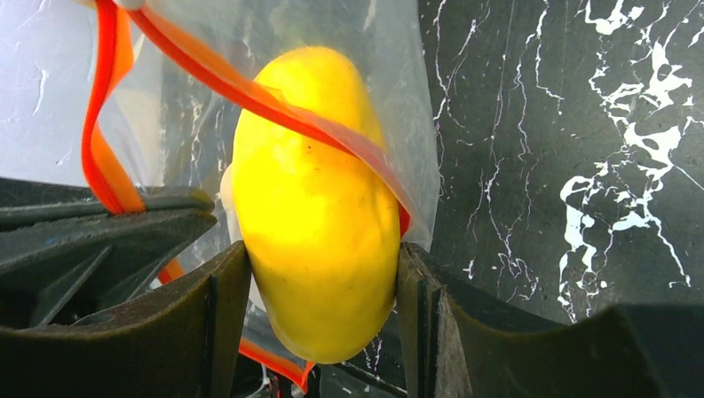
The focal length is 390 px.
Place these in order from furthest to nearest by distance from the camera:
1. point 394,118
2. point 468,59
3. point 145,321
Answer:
point 394,118 > point 468,59 > point 145,321

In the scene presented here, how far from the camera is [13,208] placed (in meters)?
0.124

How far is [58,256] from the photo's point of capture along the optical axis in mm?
125

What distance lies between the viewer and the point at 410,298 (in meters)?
0.112

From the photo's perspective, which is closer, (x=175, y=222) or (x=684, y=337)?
(x=684, y=337)

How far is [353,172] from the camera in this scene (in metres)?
0.117

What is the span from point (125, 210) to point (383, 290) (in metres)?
0.094

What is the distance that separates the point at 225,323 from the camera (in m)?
0.103

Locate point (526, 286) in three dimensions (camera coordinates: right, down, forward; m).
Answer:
(0.130, 0.066, 0.287)

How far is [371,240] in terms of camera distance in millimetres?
122

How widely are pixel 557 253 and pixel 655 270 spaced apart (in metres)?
0.056

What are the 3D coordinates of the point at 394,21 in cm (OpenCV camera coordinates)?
(3.7, -15.5, 33.9)

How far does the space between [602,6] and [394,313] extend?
0.283 m

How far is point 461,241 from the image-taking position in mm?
316

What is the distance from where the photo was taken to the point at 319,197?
0.377 ft

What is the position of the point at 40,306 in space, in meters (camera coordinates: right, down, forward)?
(-0.118, 0.040, 0.141)

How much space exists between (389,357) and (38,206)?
0.313 meters

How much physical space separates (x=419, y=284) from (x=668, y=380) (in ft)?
0.231

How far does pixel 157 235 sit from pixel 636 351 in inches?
5.55

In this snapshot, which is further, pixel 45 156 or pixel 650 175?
pixel 45 156

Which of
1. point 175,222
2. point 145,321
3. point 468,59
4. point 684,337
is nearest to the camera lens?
point 684,337

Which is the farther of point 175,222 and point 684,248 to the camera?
point 684,248

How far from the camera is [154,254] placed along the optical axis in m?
0.147
